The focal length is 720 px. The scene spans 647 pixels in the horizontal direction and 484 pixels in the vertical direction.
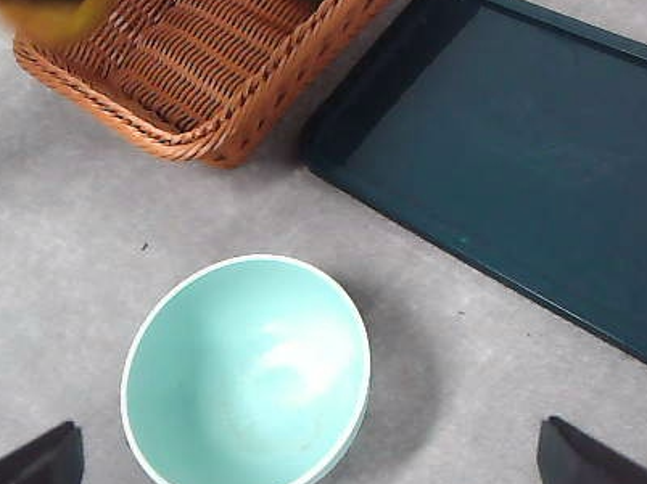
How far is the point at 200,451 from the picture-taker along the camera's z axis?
35.5 centimetres

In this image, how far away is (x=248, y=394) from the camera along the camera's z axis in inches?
15.03

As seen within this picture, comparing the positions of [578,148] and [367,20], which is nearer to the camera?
[578,148]

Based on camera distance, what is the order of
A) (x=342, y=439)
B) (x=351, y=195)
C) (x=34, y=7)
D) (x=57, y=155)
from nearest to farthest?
(x=34, y=7) → (x=342, y=439) → (x=351, y=195) → (x=57, y=155)

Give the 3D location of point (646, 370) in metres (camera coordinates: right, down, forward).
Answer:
(0.150, 0.060, 0.339)

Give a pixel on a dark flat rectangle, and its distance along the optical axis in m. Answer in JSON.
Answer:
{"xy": [572, 159], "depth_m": 0.399}

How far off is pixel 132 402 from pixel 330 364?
102 mm

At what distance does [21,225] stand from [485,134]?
0.30 meters

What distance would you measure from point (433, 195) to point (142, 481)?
22.1 cm

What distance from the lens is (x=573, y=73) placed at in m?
0.43

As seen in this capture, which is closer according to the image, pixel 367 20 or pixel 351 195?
pixel 351 195

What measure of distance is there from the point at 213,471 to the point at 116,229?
0.603 feet

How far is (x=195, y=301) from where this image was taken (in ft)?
1.21

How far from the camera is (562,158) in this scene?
1.315 feet

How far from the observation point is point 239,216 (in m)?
0.44

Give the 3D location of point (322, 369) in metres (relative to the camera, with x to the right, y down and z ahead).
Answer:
(0.000, 0.067, 0.379)

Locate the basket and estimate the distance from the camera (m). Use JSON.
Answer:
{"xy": [216, 31], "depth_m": 0.508}

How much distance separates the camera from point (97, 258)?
1.486ft

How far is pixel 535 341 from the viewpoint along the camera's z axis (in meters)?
0.36
